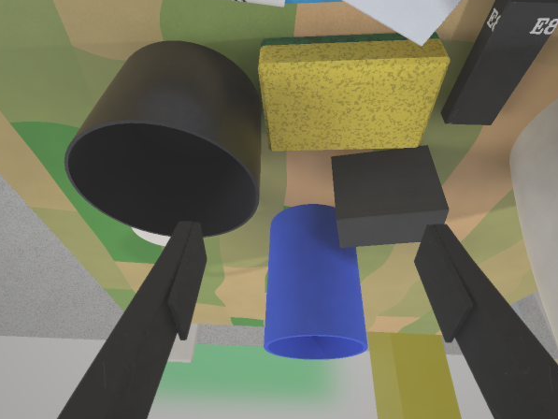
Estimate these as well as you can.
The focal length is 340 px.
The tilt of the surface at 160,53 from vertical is 3°.
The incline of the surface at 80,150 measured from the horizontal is 88°.
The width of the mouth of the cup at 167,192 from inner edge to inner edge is 88 millimeters.
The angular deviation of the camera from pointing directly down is 55°.
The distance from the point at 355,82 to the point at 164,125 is 90 millimeters.
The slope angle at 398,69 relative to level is 1°.
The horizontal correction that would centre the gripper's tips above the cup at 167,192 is 73 millimeters.
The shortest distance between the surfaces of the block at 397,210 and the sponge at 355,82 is 24 millimeters.
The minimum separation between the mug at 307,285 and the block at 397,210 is 24 millimeters.
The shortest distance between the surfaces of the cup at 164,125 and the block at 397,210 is 53 millimeters.
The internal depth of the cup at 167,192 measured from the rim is 63 millimeters.
